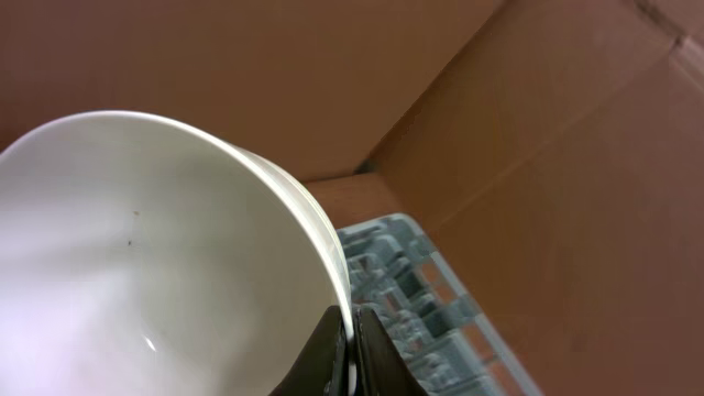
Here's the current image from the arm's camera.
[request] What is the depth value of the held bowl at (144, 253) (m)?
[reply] The camera is separated from the held bowl at (144, 253) by 0.130m.
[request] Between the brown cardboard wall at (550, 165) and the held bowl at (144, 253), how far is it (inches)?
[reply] The distance separating the held bowl at (144, 253) and the brown cardboard wall at (550, 165) is roughly 22.2in.
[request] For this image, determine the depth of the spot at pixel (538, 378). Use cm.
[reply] Measured from the camera, the spot at pixel (538, 378) is 59.8cm away.
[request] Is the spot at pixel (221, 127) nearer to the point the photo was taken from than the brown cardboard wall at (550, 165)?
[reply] Yes.
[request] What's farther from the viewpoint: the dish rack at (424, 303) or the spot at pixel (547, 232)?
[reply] Of the dish rack at (424, 303) and the spot at pixel (547, 232), the camera is farther from the spot at pixel (547, 232).
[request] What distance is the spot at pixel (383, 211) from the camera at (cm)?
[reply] The estimated depth of the spot at pixel (383, 211) from the camera is 65.7cm.
